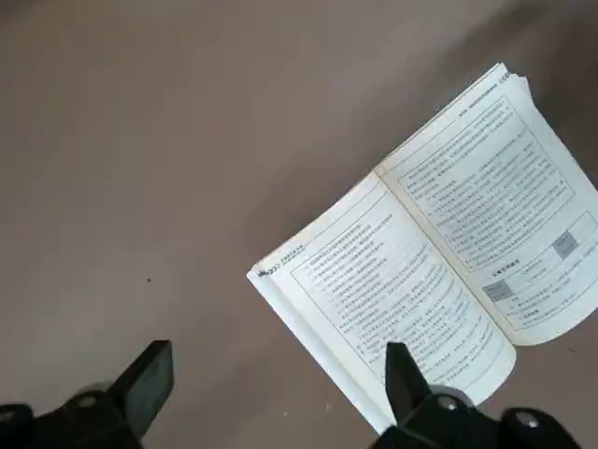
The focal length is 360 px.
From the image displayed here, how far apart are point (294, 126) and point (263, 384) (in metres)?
0.261

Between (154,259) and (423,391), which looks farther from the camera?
(154,259)

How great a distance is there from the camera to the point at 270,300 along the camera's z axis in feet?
1.188

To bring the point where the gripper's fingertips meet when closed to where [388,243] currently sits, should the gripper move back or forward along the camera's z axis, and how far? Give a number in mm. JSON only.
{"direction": "forward", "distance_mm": 176}

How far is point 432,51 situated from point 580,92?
6.44 inches

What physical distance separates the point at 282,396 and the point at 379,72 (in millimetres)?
340

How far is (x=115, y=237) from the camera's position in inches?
13.76

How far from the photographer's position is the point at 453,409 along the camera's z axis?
0.093 m

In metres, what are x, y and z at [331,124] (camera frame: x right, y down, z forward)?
(0.030, -0.103, 0.357)

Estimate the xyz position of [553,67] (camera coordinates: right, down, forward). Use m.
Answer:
(0.260, -0.166, 0.370)

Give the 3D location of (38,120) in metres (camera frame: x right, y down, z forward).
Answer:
(-0.247, -0.103, 0.338)

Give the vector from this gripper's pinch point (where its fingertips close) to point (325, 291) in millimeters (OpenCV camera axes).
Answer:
(31, 6, 177)

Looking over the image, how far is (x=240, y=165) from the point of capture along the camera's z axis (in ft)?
1.160

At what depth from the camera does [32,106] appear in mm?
337

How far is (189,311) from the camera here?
359 millimetres

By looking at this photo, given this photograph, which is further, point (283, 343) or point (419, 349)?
point (283, 343)

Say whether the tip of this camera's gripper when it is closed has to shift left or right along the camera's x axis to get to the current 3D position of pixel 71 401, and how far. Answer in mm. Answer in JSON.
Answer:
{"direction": "left", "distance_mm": 54}

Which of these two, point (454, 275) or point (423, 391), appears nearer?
point (423, 391)

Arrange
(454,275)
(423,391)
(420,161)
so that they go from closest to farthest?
(423,391) → (420,161) → (454,275)

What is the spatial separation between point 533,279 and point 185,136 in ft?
1.183

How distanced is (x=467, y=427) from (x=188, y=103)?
0.343 m

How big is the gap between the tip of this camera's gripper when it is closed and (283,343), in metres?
0.221

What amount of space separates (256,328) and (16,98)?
0.315 metres

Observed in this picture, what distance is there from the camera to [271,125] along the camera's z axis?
0.353 m

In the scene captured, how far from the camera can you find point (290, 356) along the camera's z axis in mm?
368

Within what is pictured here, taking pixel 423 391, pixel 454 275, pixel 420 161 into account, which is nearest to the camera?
pixel 423 391

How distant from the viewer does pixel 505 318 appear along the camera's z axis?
0.358 m
